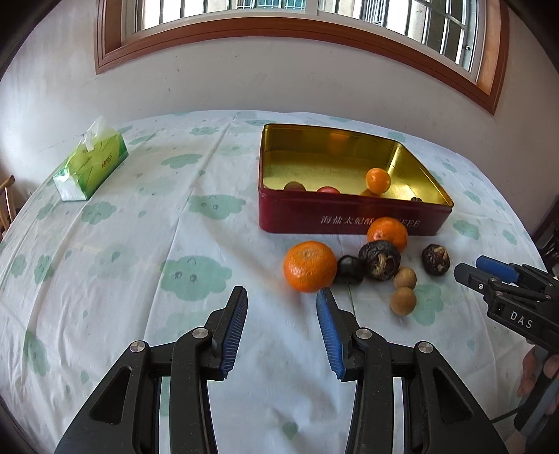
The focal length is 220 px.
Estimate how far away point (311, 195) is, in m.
0.181
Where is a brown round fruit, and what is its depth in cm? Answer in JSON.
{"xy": [402, 301], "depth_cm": 15.0}
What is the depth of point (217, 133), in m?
0.373
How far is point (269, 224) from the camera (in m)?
0.207
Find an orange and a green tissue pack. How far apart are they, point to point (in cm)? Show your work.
Orange: pixel (309, 264), depth ≈ 15.6 cm
Green tissue pack: pixel (103, 156), depth ≈ 24.7 cm
Offset in the image plane ≈ 34.8 cm
Depth offset = 24.7 - 15.6 = 9.1 cm
Total distance = √(offset in the image plane² + depth offset²) = √(34.8² + 9.1²) = 36.0 cm
